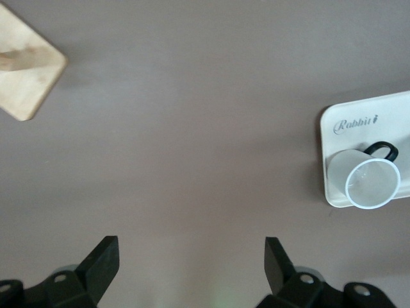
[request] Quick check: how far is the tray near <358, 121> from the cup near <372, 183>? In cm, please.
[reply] Close to 12.6cm.
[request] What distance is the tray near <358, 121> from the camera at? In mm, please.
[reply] The camera is 490mm from the tray near <358, 121>.
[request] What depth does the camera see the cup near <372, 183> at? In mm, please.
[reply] Looks like 487mm.
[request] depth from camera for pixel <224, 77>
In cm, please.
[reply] Depth: 47.5cm.
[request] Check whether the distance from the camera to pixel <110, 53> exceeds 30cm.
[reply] Yes.
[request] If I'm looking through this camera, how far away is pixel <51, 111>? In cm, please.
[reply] The depth is 49.7cm.
